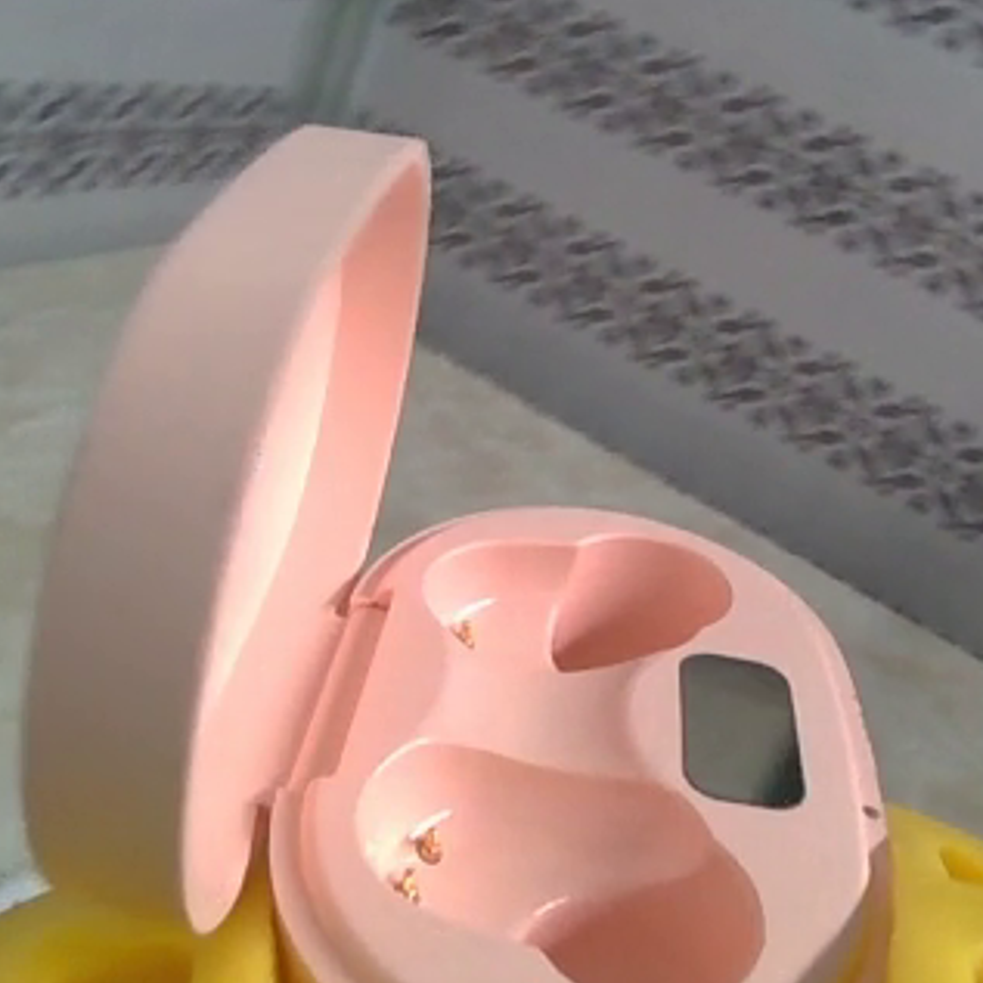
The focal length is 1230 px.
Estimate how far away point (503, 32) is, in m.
0.835
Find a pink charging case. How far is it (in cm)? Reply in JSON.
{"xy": [572, 832], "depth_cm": 8.0}
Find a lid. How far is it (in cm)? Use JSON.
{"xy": [215, 525], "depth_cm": 5.3}
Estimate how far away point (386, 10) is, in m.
0.863
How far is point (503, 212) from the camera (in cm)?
86.8
